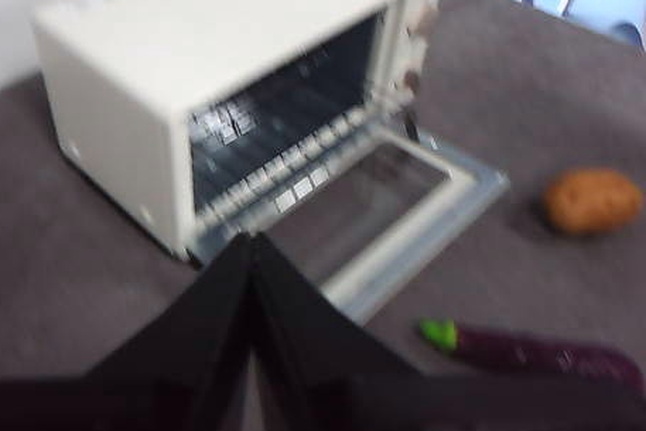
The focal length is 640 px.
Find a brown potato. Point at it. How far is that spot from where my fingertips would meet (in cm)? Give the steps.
Where the fingertips would meet: pixel (255, 279), depth ~ 12.3 cm
Brown potato: pixel (592, 201), depth ~ 61.6 cm
Ahead = object depth - fingertip depth = 61.6 - 12.3 = 49.3 cm
Right of the fingertips ~ 32.6 cm
Down from the fingertips ~ 4.3 cm
Distance = sqrt(ahead**2 + right**2 + down**2) = sqrt(49.3**2 + 32.6**2 + 4.3**2) = 59.3 cm
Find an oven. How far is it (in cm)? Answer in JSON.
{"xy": [212, 26], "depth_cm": 55.9}
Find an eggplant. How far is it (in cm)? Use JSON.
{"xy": [535, 352], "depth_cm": 51.5}
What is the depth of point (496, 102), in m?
0.81
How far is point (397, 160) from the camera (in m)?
0.73
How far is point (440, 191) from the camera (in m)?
0.63
